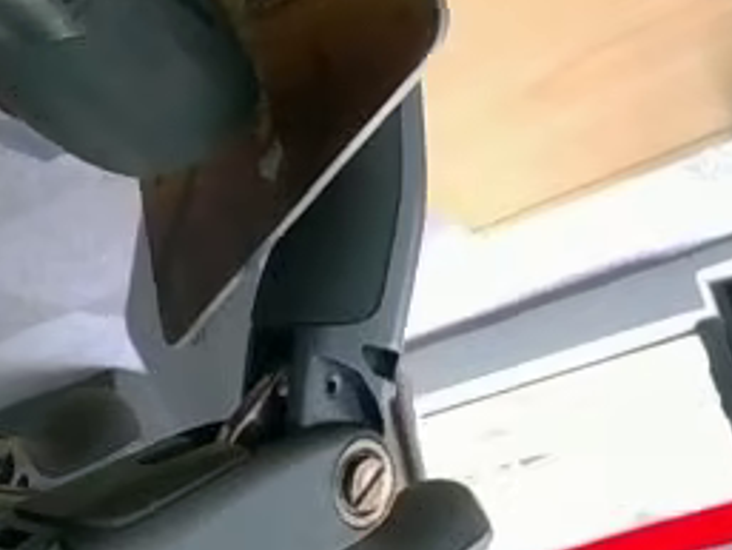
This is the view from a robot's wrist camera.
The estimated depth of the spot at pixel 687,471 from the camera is 12.1ft.
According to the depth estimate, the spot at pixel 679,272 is 11.7ft from the camera.
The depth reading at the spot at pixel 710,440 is 12.0ft.
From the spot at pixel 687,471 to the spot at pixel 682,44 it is 10.9ft.
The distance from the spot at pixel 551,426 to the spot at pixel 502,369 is 0.9ft.
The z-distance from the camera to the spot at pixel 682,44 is 1.7ft.
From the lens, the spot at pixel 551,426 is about 12.8ft away.
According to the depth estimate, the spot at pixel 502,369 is 12.3ft from the camera.
